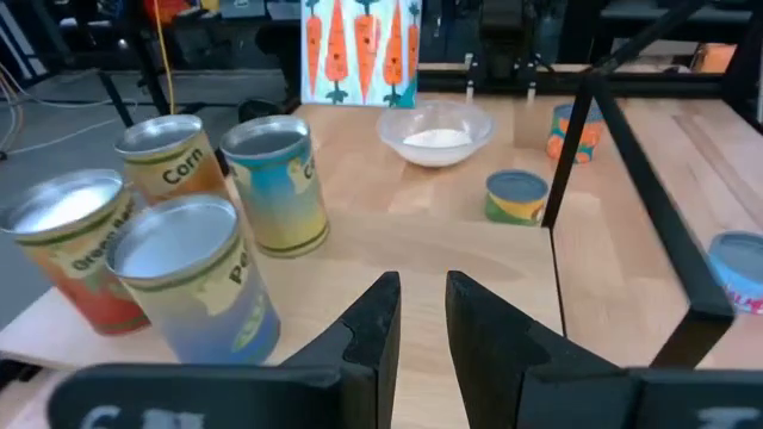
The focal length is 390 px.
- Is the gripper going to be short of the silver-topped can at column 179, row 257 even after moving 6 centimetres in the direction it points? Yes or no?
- Yes.
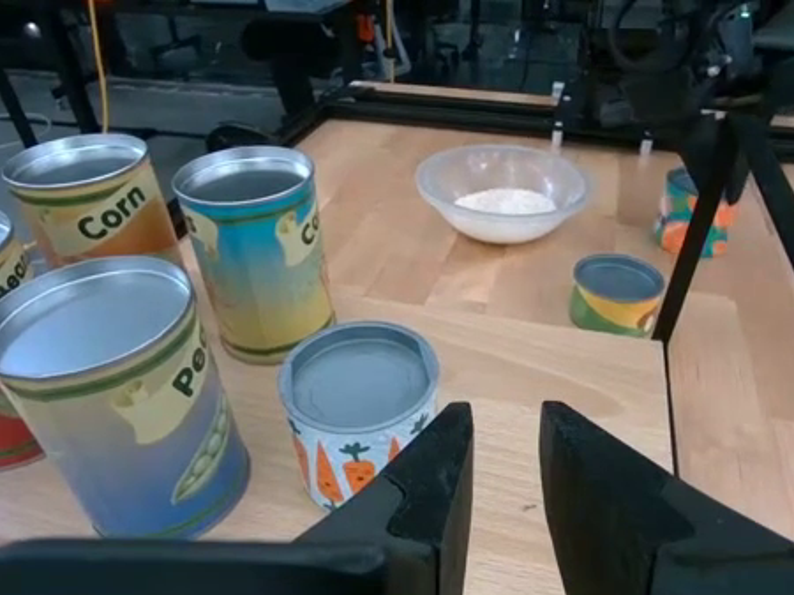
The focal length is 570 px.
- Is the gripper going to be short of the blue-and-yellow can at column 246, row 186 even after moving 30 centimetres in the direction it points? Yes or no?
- No.
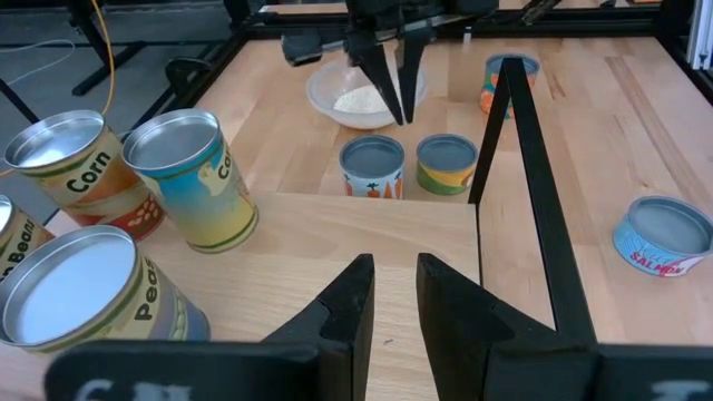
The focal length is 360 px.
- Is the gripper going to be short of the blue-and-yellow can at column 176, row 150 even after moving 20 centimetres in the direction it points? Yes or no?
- No.
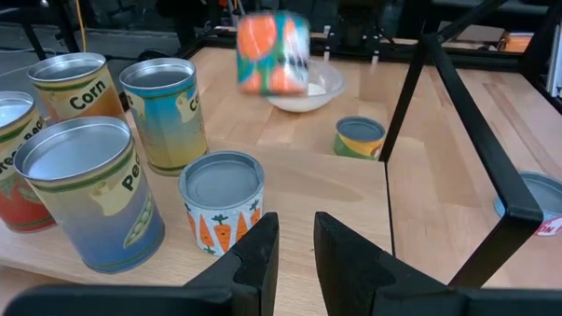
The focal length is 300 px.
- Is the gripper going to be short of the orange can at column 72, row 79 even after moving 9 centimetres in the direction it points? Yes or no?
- Yes.
